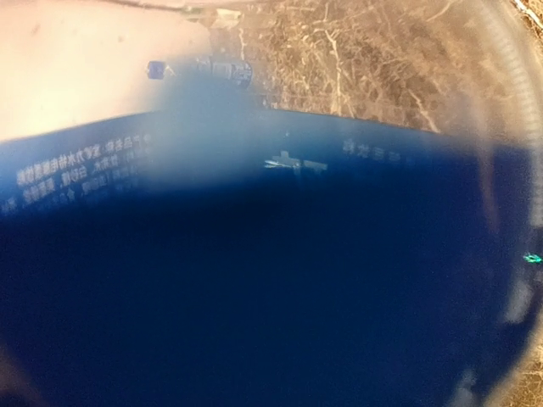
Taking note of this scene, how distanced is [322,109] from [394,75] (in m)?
0.135

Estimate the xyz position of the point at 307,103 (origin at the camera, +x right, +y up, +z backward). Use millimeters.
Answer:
(71, 167, -455)

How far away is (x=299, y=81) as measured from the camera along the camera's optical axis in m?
0.459

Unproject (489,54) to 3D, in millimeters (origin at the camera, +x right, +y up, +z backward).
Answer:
(233, 155, -209)

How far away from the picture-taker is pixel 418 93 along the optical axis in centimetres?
29.4

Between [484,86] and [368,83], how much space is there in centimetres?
15.9

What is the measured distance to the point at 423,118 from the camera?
29.5 cm

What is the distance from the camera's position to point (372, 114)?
356 millimetres

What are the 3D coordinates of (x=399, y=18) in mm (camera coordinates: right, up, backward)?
(170, 235, -287)

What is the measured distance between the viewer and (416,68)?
288mm

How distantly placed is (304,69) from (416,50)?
20.5 cm

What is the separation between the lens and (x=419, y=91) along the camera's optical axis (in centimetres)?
29.1

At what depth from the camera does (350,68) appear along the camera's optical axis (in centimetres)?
36.8

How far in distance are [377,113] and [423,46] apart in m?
0.110

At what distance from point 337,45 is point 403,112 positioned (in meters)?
0.152

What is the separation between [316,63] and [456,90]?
234 millimetres

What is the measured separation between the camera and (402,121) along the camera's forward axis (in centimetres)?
32.1

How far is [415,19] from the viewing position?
0.270 meters
